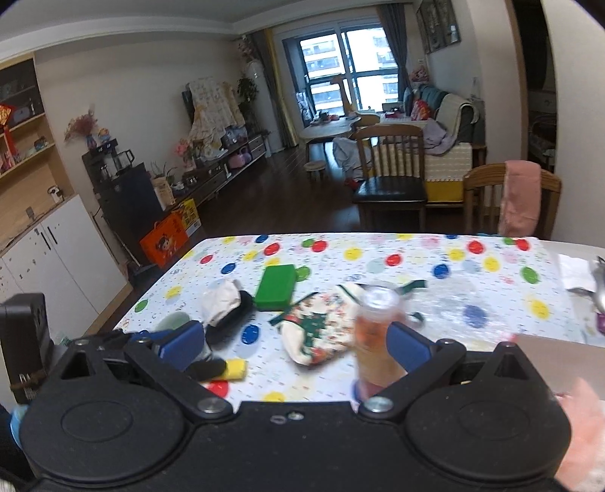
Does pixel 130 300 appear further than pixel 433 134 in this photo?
Yes

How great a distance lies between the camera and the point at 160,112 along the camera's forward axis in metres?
2.630

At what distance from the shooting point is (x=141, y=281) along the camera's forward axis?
218.8 centimetres

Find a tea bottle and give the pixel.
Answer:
(376, 341)

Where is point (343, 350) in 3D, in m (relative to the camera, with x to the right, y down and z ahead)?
(0.071, 0.145, 0.418)

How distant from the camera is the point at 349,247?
63.9 cm

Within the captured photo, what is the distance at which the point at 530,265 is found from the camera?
0.431 metres

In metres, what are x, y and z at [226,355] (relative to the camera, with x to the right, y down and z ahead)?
(-0.125, 0.171, 0.464)

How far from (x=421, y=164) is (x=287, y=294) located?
1.473m

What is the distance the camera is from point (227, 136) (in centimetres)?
366.2

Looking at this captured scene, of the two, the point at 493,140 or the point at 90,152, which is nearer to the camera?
the point at 493,140

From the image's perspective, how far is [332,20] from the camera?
329.0 centimetres

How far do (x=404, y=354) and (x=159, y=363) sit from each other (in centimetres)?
9.9

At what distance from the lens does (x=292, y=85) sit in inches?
165.50

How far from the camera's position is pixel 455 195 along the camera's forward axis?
168.2 centimetres

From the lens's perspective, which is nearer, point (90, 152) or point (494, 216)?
point (494, 216)

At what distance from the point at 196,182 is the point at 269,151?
192.9 centimetres

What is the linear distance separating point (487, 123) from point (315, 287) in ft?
5.884
